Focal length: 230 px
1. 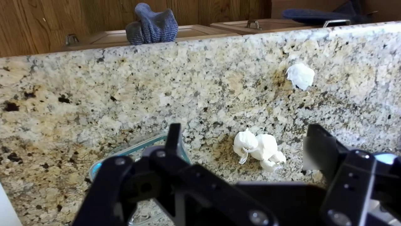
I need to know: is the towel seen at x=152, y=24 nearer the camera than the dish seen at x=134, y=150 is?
No.
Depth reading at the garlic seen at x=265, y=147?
46.7 cm.
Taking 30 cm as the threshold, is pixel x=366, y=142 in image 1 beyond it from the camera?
Yes.
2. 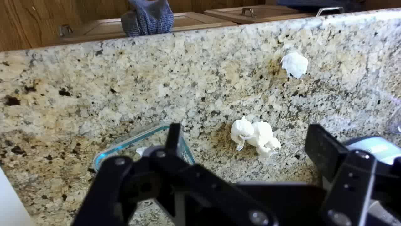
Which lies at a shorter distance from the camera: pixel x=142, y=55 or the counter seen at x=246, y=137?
Pixel x=142, y=55.
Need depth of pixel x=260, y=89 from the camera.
48.3 cm.
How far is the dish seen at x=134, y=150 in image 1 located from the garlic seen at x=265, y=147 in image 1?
25.5 cm.
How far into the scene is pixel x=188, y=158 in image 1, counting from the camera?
48.2 cm.
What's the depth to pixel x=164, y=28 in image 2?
46.7 cm.
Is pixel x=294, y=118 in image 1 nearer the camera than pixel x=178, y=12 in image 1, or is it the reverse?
Pixel x=294, y=118 in image 1.
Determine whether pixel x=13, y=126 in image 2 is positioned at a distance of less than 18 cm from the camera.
No.
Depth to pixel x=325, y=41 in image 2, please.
47.1 cm.
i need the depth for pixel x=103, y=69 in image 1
37.9 cm.
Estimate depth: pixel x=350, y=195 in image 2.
8.1 cm.
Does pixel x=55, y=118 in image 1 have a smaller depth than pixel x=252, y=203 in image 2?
No.
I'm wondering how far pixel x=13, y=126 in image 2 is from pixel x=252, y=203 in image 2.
46.4 cm.
